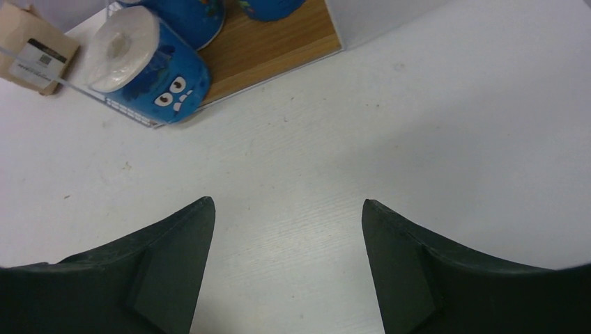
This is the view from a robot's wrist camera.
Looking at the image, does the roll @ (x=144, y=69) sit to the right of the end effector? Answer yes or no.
no
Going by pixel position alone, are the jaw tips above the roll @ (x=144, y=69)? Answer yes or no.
no
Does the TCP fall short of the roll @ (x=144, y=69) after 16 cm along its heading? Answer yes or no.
yes
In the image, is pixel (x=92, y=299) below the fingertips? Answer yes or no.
yes
